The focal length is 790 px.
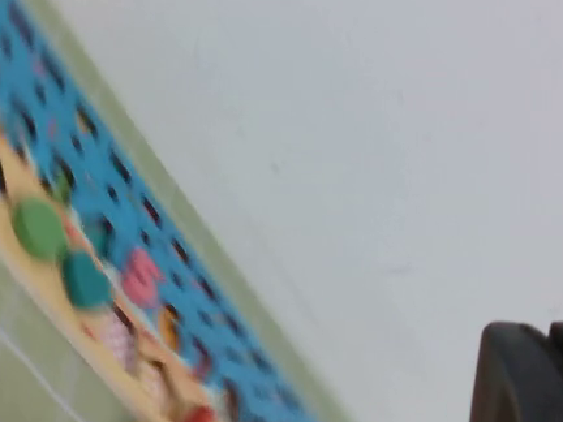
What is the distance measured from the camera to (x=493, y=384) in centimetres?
11.1

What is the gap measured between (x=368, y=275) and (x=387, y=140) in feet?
0.473

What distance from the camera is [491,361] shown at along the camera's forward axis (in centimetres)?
11.3

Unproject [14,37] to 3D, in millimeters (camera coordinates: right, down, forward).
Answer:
(-169, -110, 493)

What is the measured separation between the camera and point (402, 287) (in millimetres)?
756

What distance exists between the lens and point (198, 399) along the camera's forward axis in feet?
1.705

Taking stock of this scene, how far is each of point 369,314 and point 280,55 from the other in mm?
284

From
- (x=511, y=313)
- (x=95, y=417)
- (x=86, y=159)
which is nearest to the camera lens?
(x=95, y=417)

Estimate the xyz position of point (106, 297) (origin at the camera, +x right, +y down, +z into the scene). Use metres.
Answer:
(-0.100, 0.050, 0.452)

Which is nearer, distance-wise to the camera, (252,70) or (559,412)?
(559,412)

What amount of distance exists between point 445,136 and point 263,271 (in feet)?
0.674

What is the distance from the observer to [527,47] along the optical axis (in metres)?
0.625

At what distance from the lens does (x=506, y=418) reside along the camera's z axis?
4.05 inches

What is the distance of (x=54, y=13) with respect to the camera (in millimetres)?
571

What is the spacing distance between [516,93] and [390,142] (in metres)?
0.106

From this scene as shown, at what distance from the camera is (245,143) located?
2.170 feet

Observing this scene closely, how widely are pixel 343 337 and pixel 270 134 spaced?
239 millimetres

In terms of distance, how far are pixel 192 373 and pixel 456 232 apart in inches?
11.93

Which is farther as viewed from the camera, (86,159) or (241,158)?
(241,158)

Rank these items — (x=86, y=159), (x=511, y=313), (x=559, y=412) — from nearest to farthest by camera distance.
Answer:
(x=559, y=412), (x=86, y=159), (x=511, y=313)

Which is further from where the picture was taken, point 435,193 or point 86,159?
point 435,193

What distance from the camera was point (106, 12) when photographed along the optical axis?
0.591 metres

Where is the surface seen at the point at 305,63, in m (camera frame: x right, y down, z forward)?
(0.019, -0.117, 0.624)
